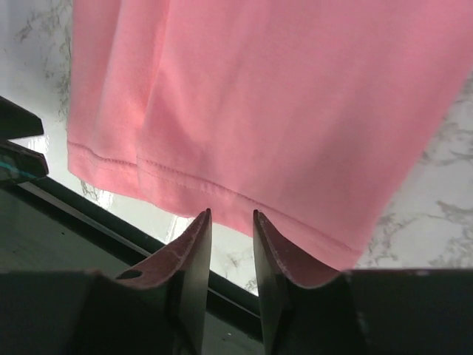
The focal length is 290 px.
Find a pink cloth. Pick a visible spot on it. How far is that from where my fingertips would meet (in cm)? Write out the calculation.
Where the fingertips would meet: at (231, 218), depth ≈ 14.9 cm
Pink cloth: at (294, 110), depth ≈ 14.3 cm
Ahead = object depth - fingertip depth = 14.3 - 14.9 = -0.6 cm
Right of the fingertips ≈ 3.1 cm
Down from the fingertips ≈ -5.4 cm
Straight-line distance = √(ahead² + right² + down²) = √((-0.6)² + 3.1² + (-5.4)²) = 6.3 cm
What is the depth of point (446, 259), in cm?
14.9
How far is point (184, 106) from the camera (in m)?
0.158
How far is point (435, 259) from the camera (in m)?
0.150
